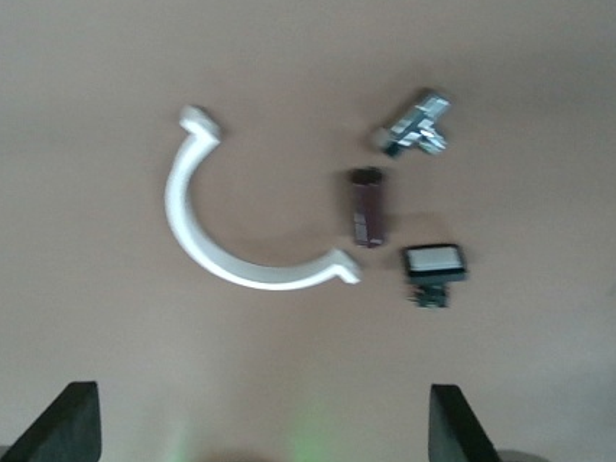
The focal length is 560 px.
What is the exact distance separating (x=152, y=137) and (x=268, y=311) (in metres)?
0.197

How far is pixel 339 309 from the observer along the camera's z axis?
533 mm

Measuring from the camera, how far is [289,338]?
55.4 cm

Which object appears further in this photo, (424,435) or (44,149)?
(424,435)

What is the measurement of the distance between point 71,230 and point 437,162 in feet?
1.038

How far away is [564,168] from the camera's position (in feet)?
1.487

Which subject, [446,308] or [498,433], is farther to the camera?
[498,433]

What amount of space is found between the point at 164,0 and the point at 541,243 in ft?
1.204

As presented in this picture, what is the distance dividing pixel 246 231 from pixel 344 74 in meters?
0.161

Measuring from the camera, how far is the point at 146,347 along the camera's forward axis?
0.560 metres

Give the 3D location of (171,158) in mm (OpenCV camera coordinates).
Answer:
(-110, -59, 447)

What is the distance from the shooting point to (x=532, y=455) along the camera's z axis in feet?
2.143

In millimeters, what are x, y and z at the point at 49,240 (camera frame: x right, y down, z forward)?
(-228, 8, 490)

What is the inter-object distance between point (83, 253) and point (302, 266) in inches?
7.74

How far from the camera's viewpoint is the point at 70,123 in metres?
0.430

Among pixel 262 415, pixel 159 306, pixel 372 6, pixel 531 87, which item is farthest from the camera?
pixel 262 415

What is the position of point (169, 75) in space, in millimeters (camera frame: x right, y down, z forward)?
(-103, -116, 410)

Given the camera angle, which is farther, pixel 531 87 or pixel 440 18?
pixel 531 87

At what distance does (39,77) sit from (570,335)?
525mm

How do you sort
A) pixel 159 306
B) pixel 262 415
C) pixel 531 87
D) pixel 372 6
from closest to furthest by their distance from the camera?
pixel 372 6 → pixel 531 87 → pixel 159 306 → pixel 262 415

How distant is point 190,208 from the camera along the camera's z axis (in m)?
0.471

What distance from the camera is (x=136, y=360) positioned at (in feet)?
1.871

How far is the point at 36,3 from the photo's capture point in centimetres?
38.1
